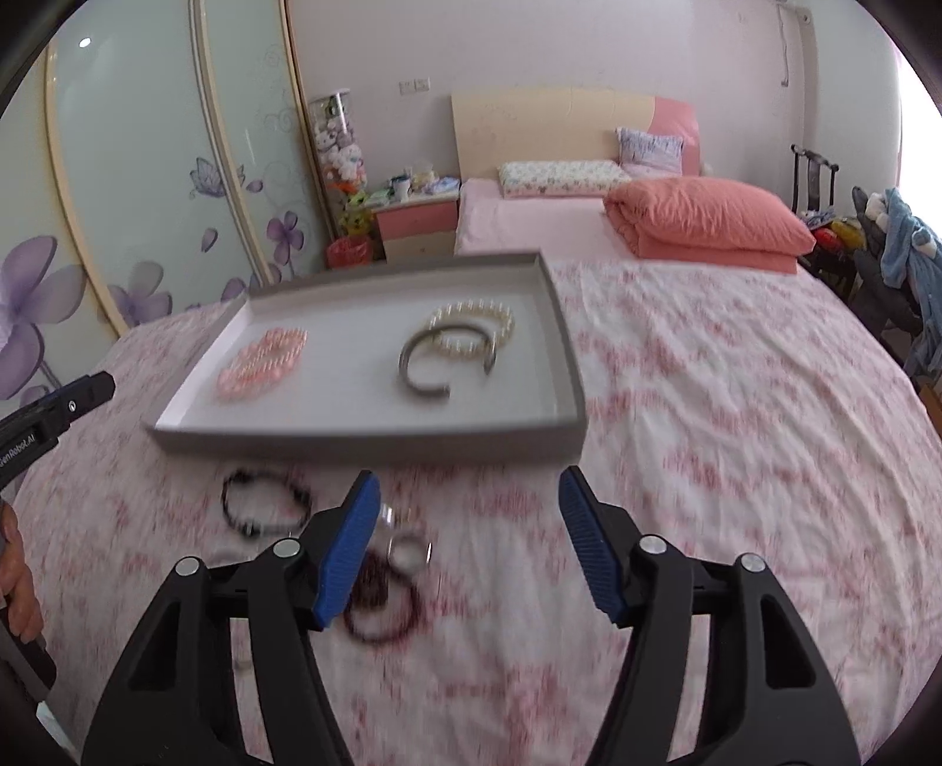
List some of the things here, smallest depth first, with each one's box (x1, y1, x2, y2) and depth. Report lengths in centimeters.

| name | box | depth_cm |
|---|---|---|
| black bracelet | [343, 550, 423, 647] | 14.3 |
| silver ring | [387, 532, 432, 577] | 16.0 |
| black bracelet | [221, 469, 313, 540] | 16.9 |
| silver ring | [399, 322, 497, 398] | 22.9 |
| pink beaded bracelet | [217, 328, 307, 400] | 27.1 |
| pearl bracelet | [426, 299, 515, 358] | 28.8 |
| pink folded quilt | [604, 177, 815, 273] | 82.8 |
| floral pillow | [499, 160, 632, 197] | 144.8 |
| floral pillow | [616, 127, 684, 179] | 154.3 |
| red trash bin | [326, 235, 373, 269] | 177.8 |
| pink nightstand | [374, 191, 459, 263] | 177.9 |

